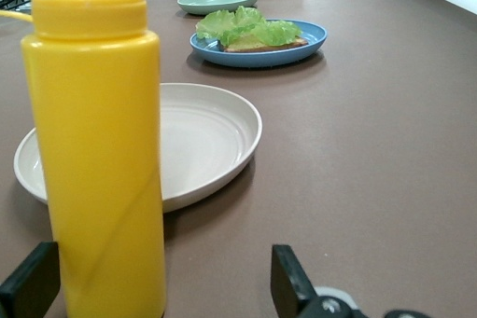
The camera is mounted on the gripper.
<question>Distance-wise, which is closer to the fingertips: the plate at pixel [212, 128] or the yellow squeeze bottle at pixel [91, 51]? Answer in a sentence.</question>
<answer>The yellow squeeze bottle — that one's closer.</answer>
